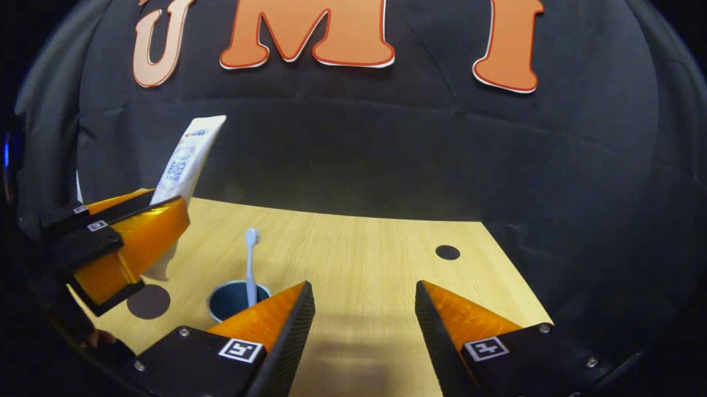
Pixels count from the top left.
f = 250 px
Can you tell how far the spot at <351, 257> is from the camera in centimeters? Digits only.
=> 43.1
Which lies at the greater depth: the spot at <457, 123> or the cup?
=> spot at <457, 123>
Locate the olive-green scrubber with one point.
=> No olive-green scrubber visible.
